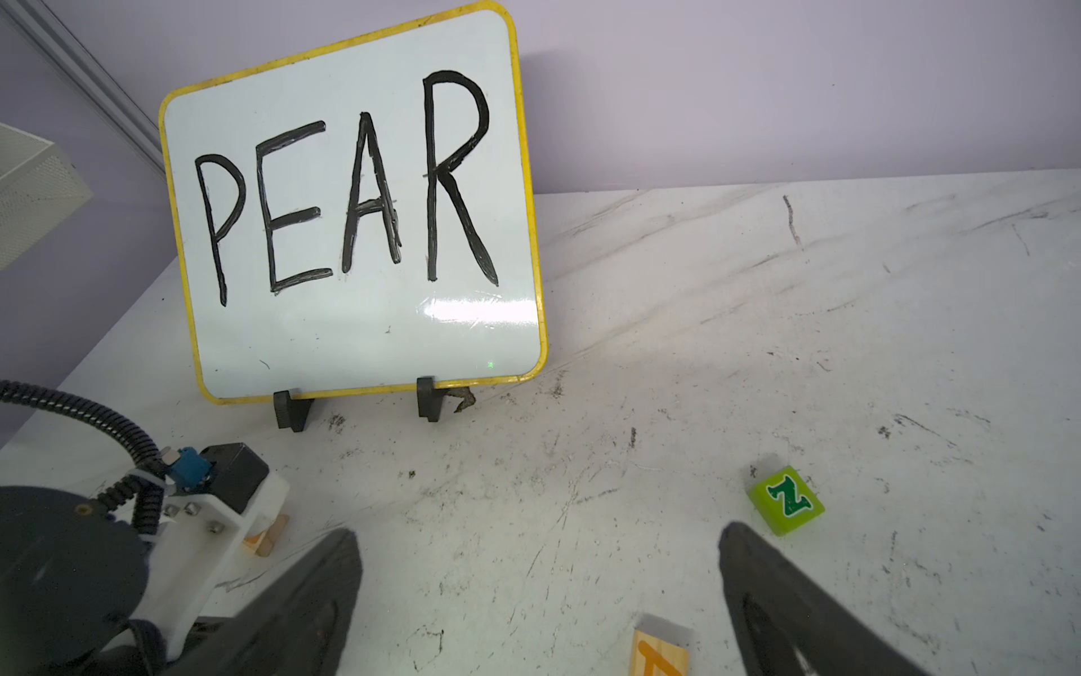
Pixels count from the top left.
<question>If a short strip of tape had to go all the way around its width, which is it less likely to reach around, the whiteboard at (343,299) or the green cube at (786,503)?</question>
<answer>The whiteboard</answer>
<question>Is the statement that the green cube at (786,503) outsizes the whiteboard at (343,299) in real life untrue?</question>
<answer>Yes</answer>
